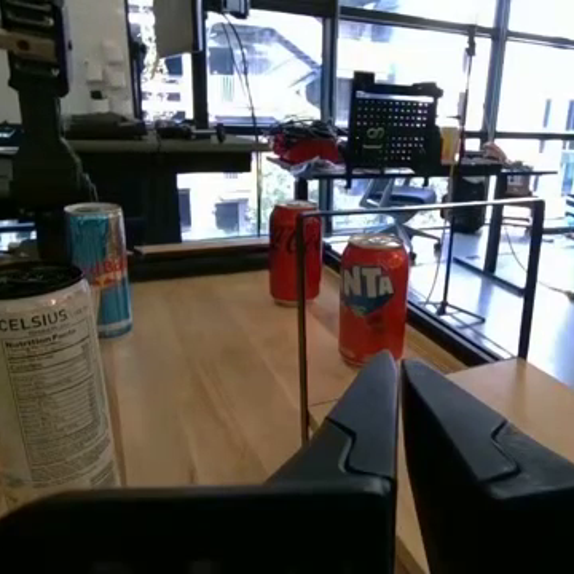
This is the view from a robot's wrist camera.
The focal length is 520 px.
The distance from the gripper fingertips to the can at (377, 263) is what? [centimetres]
Approx. 36.3 centimeters
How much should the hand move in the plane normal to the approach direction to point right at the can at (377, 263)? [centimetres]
Right: 0.4 centimeters; down: 8.9 centimeters
